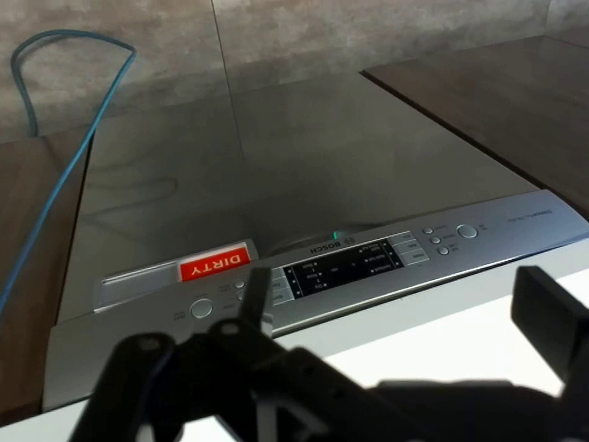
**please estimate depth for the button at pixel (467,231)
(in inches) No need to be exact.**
About 20 inches

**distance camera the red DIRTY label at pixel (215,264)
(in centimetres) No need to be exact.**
About 51 centimetres

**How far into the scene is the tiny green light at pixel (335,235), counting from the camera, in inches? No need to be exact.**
About 21 inches

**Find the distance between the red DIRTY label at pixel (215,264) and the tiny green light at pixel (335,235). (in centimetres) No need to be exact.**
About 14 centimetres

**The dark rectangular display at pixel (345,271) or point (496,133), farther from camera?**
Point (496,133)

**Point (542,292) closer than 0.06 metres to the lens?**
No

